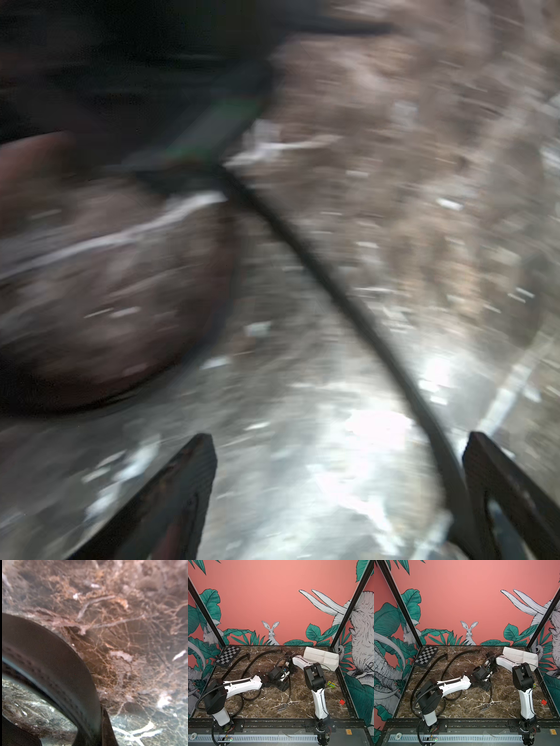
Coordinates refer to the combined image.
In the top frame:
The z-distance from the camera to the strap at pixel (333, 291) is 194 mm.
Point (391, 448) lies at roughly 184 mm from the camera.
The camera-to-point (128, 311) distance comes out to 191 mm.
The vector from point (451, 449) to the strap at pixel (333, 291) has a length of 120 mm.
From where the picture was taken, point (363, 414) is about 186 mm away.
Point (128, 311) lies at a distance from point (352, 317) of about 126 mm.
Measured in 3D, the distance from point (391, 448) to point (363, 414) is 26 mm.
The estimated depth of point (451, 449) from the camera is 184 mm.
